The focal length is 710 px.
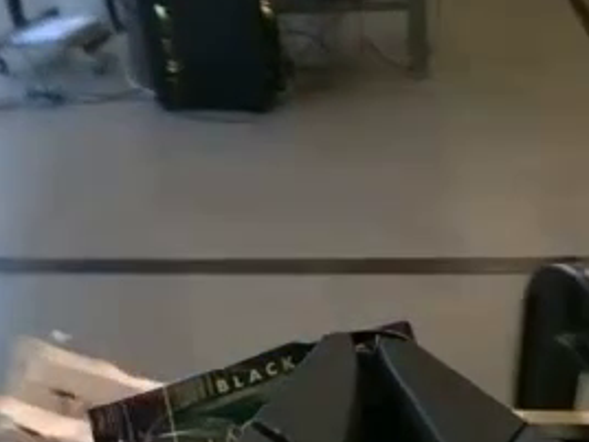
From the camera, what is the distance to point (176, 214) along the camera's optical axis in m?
2.13

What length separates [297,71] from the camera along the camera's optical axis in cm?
294.9

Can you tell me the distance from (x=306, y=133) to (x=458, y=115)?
0.53 meters

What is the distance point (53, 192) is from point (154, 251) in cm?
55.4

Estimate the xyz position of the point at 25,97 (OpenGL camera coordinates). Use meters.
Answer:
(-1.143, 0.522, -3.061)

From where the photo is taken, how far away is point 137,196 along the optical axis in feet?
7.36

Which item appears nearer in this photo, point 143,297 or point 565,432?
point 565,432

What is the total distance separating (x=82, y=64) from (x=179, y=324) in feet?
6.51

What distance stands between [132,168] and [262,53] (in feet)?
2.04

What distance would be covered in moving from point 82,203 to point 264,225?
625mm

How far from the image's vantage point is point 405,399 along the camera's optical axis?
8.4 cm

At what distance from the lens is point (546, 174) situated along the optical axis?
211.1 centimetres

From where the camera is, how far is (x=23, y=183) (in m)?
2.39

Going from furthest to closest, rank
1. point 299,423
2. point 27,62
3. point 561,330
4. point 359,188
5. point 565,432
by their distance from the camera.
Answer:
point 27,62
point 359,188
point 561,330
point 565,432
point 299,423

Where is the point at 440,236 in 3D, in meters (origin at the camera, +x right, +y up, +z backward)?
(0.390, -0.042, -1.898)

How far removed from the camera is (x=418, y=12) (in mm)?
2760

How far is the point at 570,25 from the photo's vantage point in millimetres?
3158

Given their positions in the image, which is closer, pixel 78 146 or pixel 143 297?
pixel 143 297

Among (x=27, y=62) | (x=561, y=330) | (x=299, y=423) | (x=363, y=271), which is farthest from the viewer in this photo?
(x=27, y=62)

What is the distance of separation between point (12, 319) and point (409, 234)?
3.441 feet

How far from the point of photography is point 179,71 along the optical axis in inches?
105.21

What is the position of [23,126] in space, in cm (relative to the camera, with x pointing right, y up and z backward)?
(-105.8, 36.7, -280.7)

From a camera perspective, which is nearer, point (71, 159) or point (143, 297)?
point (143, 297)
